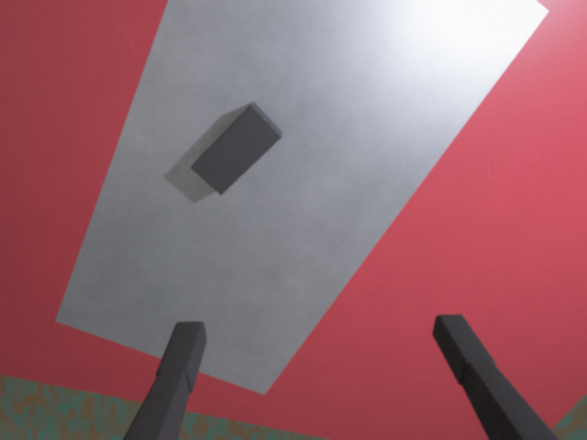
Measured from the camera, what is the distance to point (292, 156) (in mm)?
354

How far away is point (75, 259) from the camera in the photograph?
1.301 ft

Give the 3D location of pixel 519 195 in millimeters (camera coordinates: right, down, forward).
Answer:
(252, -27, 381)

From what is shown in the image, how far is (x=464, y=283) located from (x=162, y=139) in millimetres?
390

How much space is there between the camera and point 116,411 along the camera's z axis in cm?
166.9

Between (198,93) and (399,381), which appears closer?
(198,93)

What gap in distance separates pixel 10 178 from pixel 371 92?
0.378 metres

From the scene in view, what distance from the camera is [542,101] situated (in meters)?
0.339

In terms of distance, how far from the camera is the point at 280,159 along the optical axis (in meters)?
0.354

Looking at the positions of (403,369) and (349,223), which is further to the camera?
(403,369)

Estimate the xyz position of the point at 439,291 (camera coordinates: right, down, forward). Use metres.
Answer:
(0.185, 0.090, 0.432)

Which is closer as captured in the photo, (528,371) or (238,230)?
(238,230)

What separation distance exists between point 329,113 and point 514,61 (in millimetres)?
179

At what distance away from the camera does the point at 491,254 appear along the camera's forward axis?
0.412 metres

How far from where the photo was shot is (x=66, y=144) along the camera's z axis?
34.2cm

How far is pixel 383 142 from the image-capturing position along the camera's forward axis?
351mm

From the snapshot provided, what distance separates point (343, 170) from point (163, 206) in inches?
7.79
